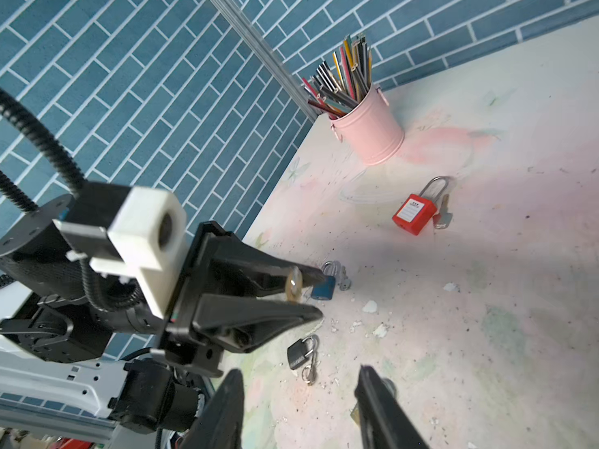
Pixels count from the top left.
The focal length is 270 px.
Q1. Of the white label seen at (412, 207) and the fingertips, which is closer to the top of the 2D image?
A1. the white label seen at (412, 207)

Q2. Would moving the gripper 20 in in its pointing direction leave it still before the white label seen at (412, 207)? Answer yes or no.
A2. no

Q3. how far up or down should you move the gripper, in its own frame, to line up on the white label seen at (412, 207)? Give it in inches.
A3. down by 2.5

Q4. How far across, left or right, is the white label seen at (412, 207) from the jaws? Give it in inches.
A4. right by 6.5

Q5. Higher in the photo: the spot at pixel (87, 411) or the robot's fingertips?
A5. the robot's fingertips

